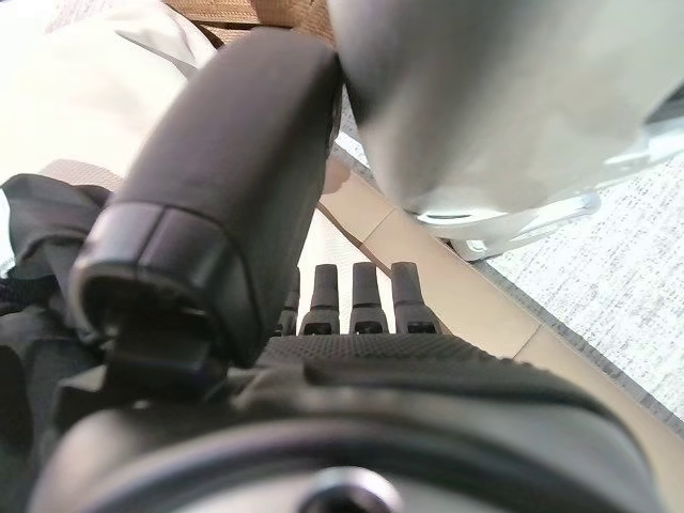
Point <615, 266> has a depth from the camera of 0.545 metres.
Point <37, 296> has a depth from the camera of 0.237 metres.
Point <46, 348> has a depth from the camera of 0.219 metres.
Point <60, 177> has a depth from the camera of 0.364 metres.
Point <17, 342> has a depth from the camera of 0.213 metres.
Point <591, 268> has a depth from the camera of 0.556 metres.
Point <73, 337> sits 0.230 metres from the camera.
The vector from point <17, 342> to point <73, 337> has a length of 0.031 metres.
